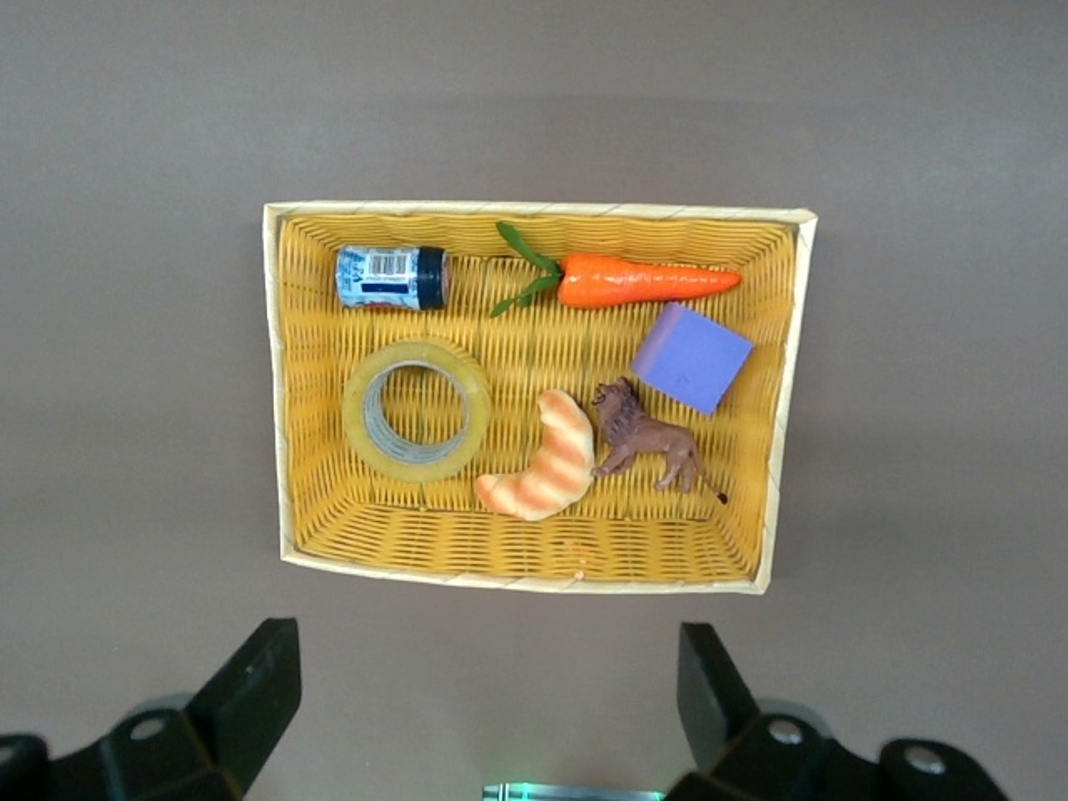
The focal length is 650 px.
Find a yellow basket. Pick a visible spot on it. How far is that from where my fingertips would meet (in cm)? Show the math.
Where the fingertips would meet: pixel (495, 638), depth ~ 16.4 cm
Yellow basket: pixel (631, 538), depth ~ 53.7 cm
Ahead = object depth - fingertip depth = 53.7 - 16.4 = 37.3 cm
Right of the fingertips ~ 8.8 cm
Down from the fingertips ~ 5.2 cm
Total distance = sqrt(ahead**2 + right**2 + down**2) = sqrt(37.3**2 + 8.8**2 + 5.2**2) = 38.7 cm
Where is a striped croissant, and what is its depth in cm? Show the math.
Location: (558, 476)
Edges: (508, 515), (585, 414)
Size in pixels = sqrt((585 - 508)**2 + (515 - 414)**2) = 127 px
True size ~ 10.4 cm
Depth = focal length * true size / size in pixels = 650 * 10.4 / 127 = 53.2 cm
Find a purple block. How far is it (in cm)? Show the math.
Location: (691, 357)
Edges: (650, 335), (731, 381)
Size in pixels = sqrt((731 - 650)**2 + (381 - 335)**2) = 93 px
True size ~ 7.0 cm
Depth = focal length * true size / size in pixels = 650 * 7.0 / 93 = 48.9 cm
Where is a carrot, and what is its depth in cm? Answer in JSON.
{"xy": [588, 279], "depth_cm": 48.1}
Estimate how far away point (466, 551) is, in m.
0.53
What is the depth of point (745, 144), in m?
0.49
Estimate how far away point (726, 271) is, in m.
0.51
